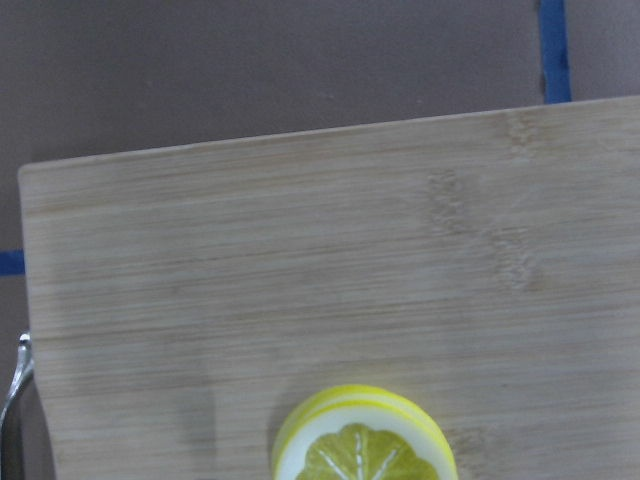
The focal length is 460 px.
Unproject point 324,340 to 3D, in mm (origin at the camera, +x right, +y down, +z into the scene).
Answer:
(1, 39, 176)

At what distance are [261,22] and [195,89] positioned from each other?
0.038 m

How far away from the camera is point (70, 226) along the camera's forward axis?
0.180 metres

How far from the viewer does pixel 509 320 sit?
173 mm

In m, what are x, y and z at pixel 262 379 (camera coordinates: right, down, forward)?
(-0.022, 0.054, 0.176)

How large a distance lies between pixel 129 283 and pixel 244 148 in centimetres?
6.8

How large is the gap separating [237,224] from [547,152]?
0.120 m

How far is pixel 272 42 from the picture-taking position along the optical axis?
0.188 metres

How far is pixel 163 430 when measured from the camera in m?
0.177

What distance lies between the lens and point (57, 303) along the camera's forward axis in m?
0.180

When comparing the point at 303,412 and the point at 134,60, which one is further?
the point at 134,60

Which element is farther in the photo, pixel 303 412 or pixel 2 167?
pixel 2 167

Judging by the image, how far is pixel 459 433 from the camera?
173 mm

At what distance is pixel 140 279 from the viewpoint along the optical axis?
0.585 ft

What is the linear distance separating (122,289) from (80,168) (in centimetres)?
5.0

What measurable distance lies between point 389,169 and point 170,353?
10.9 cm

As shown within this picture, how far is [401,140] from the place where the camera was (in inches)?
6.89

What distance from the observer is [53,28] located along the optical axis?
188 millimetres

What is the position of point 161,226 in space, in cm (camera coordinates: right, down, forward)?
(-6.2, -0.5, 17.8)

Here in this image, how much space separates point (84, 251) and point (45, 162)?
0.039m
